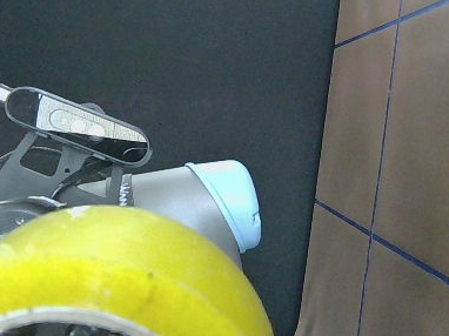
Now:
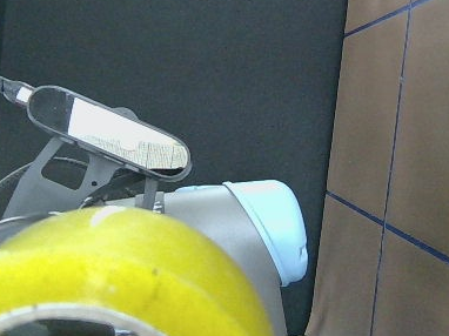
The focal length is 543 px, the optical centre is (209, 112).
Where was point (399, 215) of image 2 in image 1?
[385, 226]
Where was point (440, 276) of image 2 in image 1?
[424, 287]
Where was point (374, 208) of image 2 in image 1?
[362, 218]
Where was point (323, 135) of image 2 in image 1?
[313, 144]
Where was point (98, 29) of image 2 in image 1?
[91, 36]
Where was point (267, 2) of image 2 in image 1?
[259, 12]
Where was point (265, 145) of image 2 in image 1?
[255, 153]
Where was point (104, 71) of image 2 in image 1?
[96, 77]
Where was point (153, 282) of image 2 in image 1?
moved
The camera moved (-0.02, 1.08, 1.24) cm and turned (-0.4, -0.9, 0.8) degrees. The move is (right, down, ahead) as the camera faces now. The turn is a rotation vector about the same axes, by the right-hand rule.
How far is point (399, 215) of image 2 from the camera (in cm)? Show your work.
Same point in image 1: (385, 226)
Lens distortion: small
With the camera's turn undone = (385, 226) rotated by (0.4, 0.9, -0.8) degrees = (396, 220)
Shift in y = 220 - 215 = 5 px, too small to triangulate
Depth by eye ≈ 92.0 cm
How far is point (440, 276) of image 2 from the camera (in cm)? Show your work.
Same point in image 1: (424, 287)
Lens distortion: small
With the camera's turn undone = (424, 287) rotated by (0.4, 0.9, -0.8) degrees = (436, 281)
Shift in y = 281 - 276 = 5 px, too small to triangulate
Depth by eye ≈ 76.3 cm
